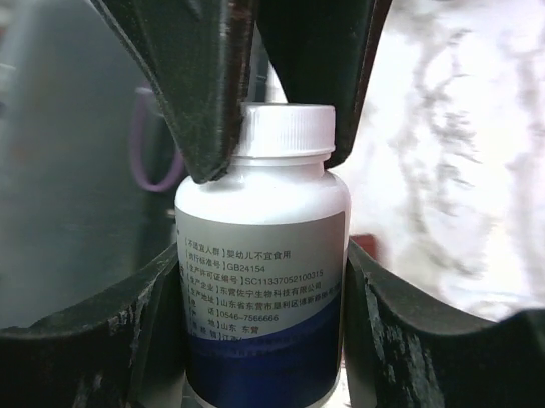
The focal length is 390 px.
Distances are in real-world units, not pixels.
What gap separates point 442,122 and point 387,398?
1.162 ft

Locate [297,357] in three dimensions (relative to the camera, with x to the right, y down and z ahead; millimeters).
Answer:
(7, 41, 105)

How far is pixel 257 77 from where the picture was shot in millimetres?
496

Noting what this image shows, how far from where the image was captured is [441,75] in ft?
1.29

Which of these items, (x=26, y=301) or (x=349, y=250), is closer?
(x=349, y=250)

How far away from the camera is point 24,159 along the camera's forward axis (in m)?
0.64

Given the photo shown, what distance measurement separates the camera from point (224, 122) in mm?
84

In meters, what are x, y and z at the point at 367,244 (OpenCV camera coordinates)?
(0.086, 0.036, 0.354)

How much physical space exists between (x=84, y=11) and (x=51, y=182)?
0.33 meters

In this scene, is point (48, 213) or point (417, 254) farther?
point (48, 213)

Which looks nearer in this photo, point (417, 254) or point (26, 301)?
point (417, 254)

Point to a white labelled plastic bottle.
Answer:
(261, 292)

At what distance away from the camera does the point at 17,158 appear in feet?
2.13

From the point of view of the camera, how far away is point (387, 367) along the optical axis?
0.253ft

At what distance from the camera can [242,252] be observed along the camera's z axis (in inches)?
3.70

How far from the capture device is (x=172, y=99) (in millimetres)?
93

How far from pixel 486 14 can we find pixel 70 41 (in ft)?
2.13

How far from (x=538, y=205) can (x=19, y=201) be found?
2.239 feet
